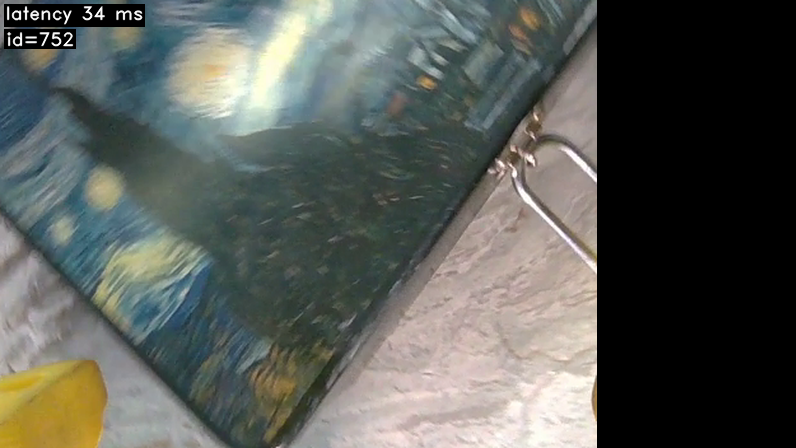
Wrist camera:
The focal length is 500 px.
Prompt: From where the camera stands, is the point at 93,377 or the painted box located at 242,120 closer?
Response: the point at 93,377

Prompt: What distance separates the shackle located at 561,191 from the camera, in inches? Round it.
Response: 8in

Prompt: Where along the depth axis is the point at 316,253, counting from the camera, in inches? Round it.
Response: 6in

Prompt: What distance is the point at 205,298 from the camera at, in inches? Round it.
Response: 6in

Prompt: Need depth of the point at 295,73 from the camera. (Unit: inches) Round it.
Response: 6in

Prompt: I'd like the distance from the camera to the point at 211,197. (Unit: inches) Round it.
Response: 6in

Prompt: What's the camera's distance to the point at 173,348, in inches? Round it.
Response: 6in

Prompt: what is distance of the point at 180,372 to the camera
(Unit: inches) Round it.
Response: 6in

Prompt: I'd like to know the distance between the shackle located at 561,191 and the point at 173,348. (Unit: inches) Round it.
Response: 6in

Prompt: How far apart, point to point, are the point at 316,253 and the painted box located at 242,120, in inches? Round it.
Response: 2in

